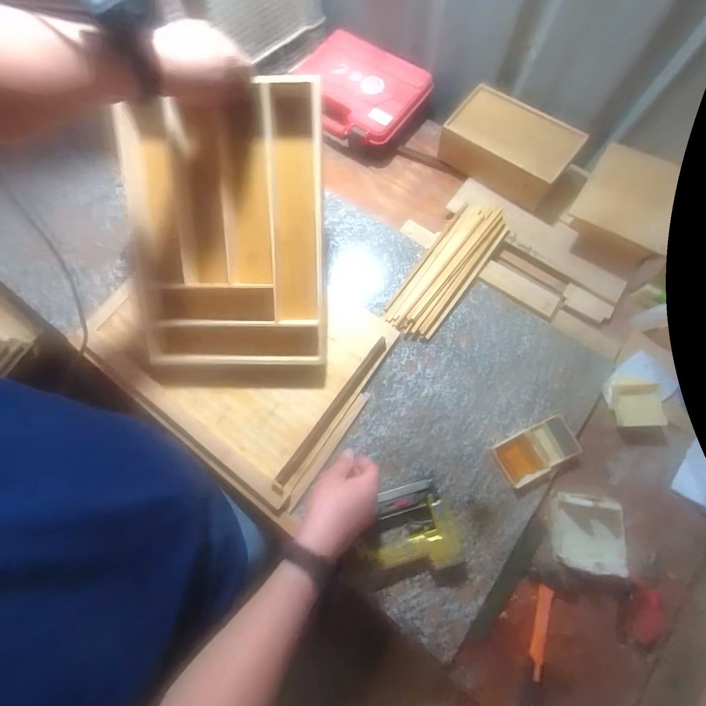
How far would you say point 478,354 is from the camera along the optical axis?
0.626 metres

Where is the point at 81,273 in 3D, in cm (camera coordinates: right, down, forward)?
(-59.1, -17.4, 69.8)

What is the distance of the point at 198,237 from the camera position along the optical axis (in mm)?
586

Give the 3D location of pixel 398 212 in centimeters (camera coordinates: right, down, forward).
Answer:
(10.3, -31.7, 72.4)

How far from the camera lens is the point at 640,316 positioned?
0.619 m

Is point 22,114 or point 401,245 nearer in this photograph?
point 22,114

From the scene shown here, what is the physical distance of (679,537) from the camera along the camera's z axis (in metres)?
0.545

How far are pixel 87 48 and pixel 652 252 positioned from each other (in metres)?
0.880

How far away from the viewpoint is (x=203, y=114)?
17.55 inches

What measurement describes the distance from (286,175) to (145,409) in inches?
19.16

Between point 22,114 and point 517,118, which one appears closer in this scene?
point 22,114

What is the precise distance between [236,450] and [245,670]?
0.326 meters

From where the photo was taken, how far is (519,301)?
0.651 m

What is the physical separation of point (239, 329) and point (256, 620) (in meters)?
0.419

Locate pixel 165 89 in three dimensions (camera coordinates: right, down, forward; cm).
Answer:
(-23.5, -33.1, 40.3)

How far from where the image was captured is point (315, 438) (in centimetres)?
58.4

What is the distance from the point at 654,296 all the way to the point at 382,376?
546 millimetres

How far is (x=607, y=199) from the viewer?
0.614 meters

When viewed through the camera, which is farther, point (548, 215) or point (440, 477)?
point (548, 215)

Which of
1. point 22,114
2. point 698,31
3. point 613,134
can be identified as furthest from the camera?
point 613,134

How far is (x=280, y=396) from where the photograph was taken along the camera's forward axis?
60.2cm

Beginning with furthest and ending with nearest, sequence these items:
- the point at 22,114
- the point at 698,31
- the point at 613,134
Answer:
the point at 613,134
the point at 698,31
the point at 22,114

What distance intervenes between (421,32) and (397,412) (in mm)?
950
